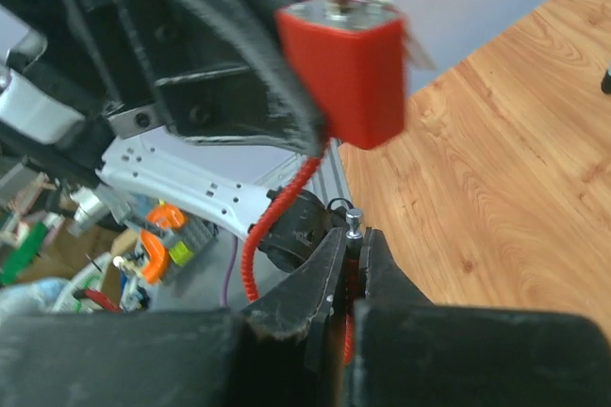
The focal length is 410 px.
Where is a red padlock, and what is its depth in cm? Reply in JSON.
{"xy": [344, 44], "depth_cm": 8.7}
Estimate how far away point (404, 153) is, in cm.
62.4
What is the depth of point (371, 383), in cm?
3.0
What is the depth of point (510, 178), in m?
0.488
